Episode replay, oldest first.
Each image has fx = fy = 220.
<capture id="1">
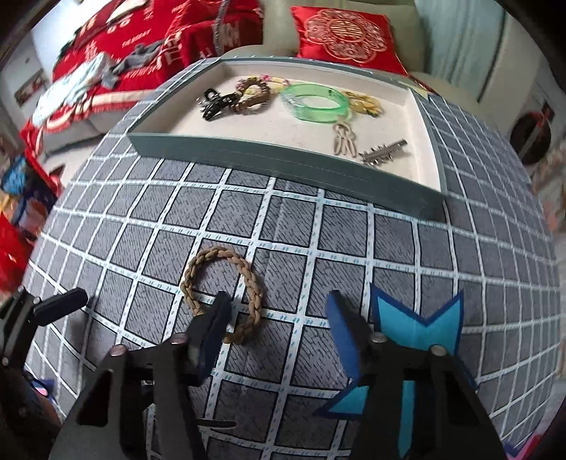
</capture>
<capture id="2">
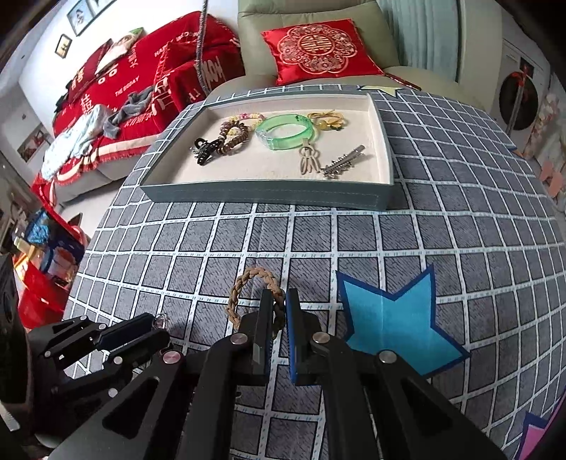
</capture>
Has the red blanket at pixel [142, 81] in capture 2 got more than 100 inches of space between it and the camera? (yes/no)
no
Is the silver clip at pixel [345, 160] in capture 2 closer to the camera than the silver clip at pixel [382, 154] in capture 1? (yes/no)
no
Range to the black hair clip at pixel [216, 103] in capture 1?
7.6 inches
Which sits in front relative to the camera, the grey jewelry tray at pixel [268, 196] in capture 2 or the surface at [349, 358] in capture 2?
the surface at [349, 358] in capture 2
